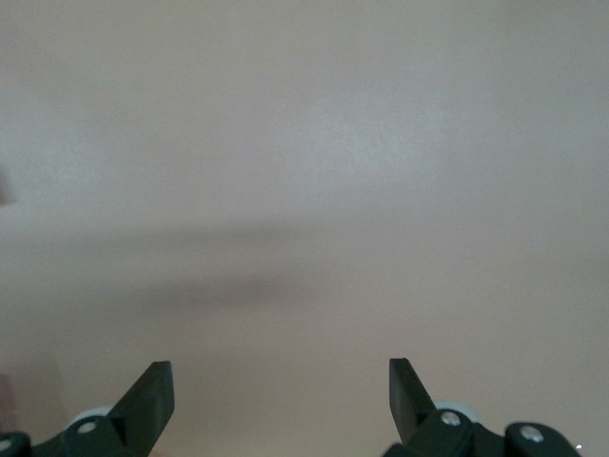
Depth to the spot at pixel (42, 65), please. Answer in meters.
Around 0.547 m.
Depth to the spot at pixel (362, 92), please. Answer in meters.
Around 0.554 m.
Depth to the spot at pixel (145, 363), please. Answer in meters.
Around 0.609 m.
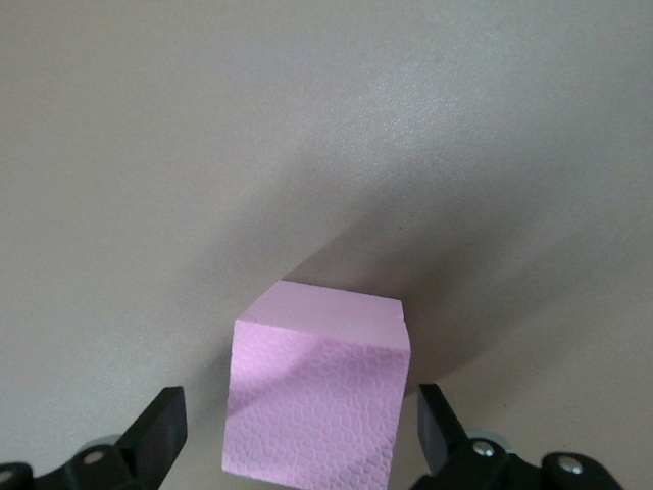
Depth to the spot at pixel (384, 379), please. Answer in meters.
Around 0.135 m.
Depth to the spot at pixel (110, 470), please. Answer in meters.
Around 0.097 m.
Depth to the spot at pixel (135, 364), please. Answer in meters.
Around 0.215 m.
